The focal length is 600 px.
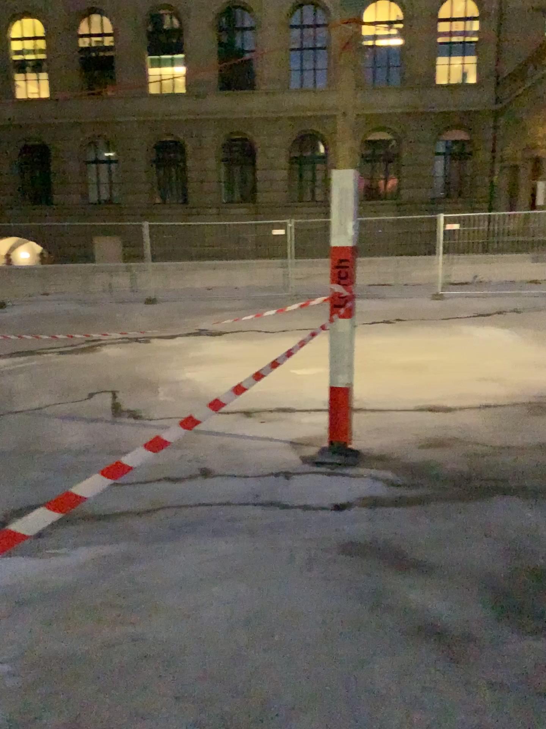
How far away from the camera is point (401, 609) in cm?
257

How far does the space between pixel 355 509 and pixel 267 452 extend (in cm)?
106

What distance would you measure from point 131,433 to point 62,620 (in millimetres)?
2364

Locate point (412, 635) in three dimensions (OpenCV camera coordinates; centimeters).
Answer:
(56, 111, 241)

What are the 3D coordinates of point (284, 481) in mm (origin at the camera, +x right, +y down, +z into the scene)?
(83, 825, 3998)

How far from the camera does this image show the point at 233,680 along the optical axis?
7.22ft

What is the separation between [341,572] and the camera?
2879mm

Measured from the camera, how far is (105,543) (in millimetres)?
3234

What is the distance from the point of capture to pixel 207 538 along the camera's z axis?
3.27 meters

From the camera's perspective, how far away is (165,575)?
292 cm

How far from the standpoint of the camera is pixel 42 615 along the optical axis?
2.65m

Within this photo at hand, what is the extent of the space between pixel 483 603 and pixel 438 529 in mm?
674

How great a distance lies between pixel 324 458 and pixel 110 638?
84.6 inches

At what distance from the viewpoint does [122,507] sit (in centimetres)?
364

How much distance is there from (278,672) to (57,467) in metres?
2.67

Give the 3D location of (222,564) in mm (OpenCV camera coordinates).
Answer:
(-248, 1028, 2998)

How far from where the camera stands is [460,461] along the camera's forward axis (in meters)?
4.21
